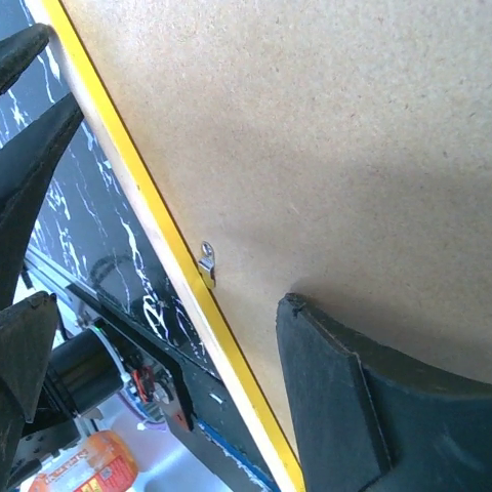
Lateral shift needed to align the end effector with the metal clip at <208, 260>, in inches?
0.7 in right.
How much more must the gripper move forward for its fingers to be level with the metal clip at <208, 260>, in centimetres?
3.2 cm.
